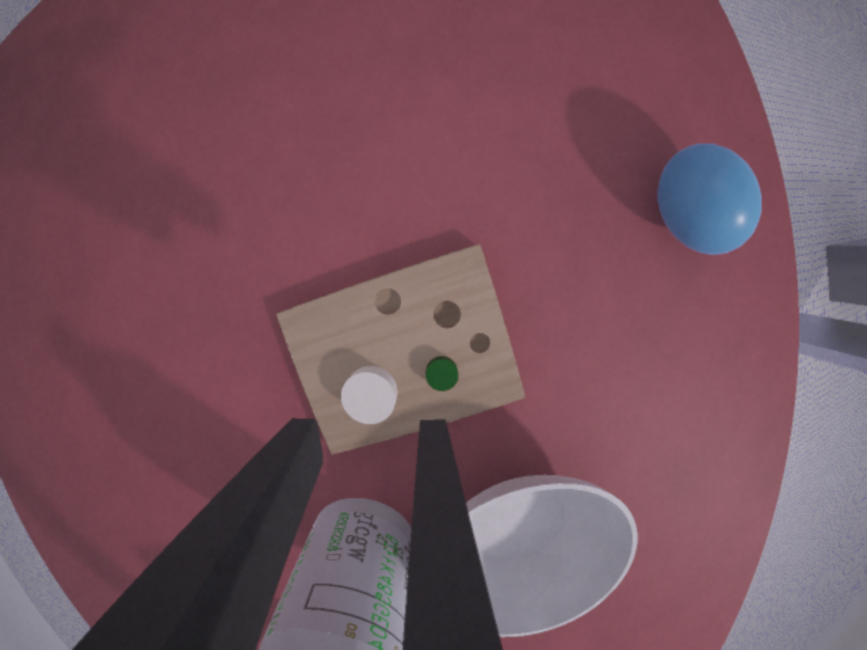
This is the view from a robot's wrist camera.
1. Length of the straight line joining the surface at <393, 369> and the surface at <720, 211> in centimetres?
Approximately 18 cm
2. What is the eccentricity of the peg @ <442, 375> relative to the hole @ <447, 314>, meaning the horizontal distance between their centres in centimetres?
Approximately 3 cm
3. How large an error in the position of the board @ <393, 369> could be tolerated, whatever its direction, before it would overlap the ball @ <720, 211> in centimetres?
Approximately 10 cm
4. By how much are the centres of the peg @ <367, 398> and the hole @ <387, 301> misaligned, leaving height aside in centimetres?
Approximately 5 cm
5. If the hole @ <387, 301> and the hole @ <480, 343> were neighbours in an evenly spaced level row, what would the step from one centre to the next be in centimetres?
Approximately 5 cm
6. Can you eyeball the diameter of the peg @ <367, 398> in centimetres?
Approximately 3 cm
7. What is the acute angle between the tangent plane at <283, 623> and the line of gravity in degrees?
Approximately 0 degrees
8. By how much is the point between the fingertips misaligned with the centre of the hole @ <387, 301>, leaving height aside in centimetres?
Approximately 3 cm
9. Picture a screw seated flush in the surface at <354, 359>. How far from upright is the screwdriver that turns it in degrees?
Approximately 0 degrees
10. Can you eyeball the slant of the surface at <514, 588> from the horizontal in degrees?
Approximately 56 degrees
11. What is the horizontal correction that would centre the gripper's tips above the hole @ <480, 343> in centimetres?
Approximately 4 cm
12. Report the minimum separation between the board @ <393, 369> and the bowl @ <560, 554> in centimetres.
Approximately 4 cm
